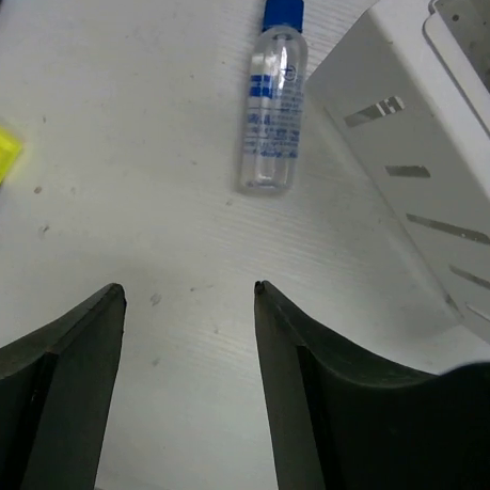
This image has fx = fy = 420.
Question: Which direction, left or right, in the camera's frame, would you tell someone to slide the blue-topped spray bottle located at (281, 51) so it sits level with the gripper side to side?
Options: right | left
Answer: left

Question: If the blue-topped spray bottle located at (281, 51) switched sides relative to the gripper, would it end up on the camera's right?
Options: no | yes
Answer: no

